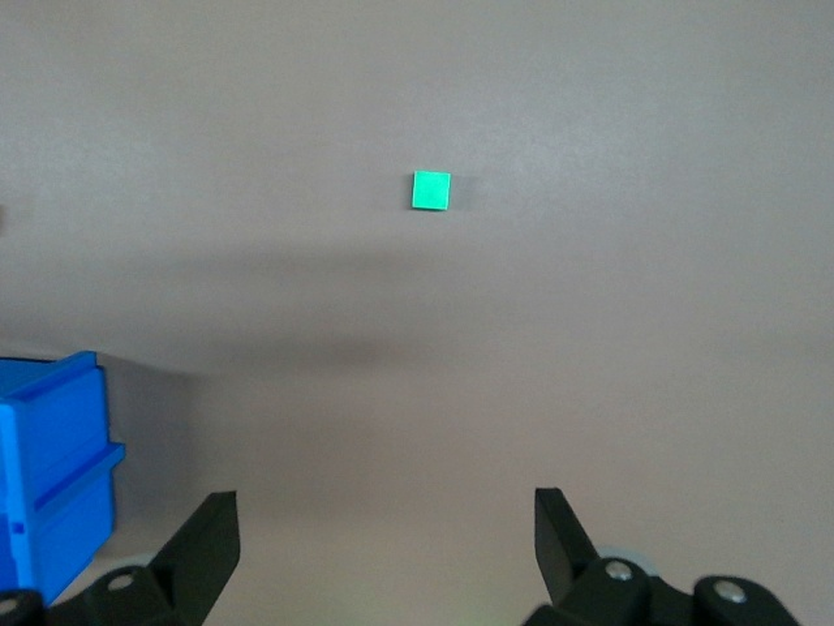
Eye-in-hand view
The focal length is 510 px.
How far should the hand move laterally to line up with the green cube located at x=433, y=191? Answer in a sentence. The left/right displacement of the green cube located at x=433, y=191 relative to the tool tip is 27 millimeters right.
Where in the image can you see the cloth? I can't tell, because I don't see any cloth.
